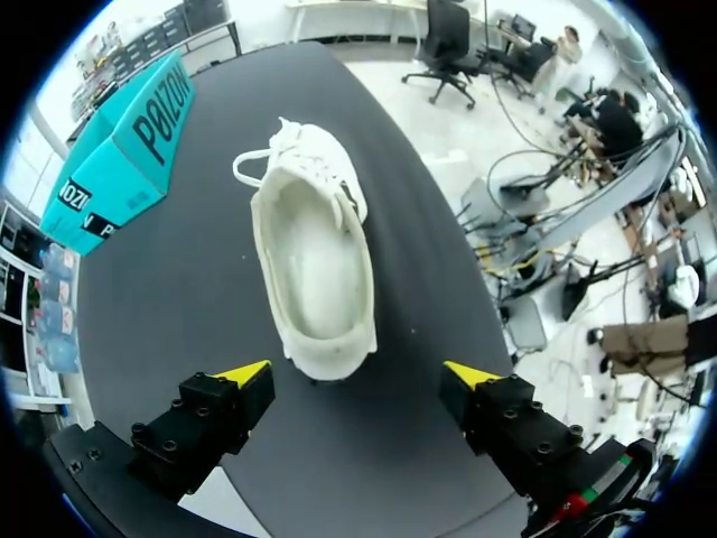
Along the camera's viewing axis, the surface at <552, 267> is 848 mm out.
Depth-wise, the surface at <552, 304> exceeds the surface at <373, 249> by 460 mm.
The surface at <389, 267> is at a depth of 259 mm.
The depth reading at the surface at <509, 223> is 840 mm.
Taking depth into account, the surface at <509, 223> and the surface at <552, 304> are 390 mm apart.
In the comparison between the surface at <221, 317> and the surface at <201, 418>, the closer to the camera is the surface at <201, 418>.
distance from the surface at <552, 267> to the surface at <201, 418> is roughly 1258 mm
